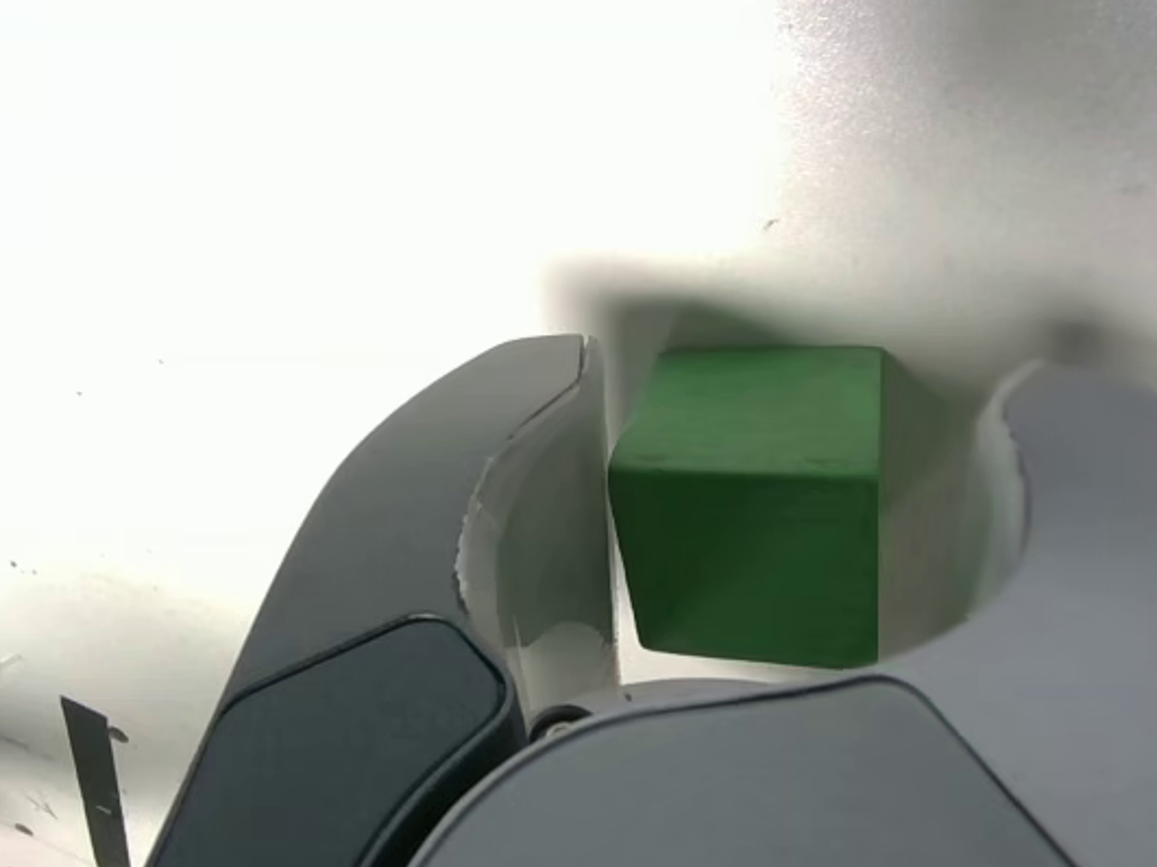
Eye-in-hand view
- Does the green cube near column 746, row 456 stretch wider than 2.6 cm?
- yep
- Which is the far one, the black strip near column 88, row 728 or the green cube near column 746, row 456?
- The farther one is the black strip.
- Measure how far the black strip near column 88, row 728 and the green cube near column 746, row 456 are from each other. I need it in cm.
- Just about 31.8 cm.
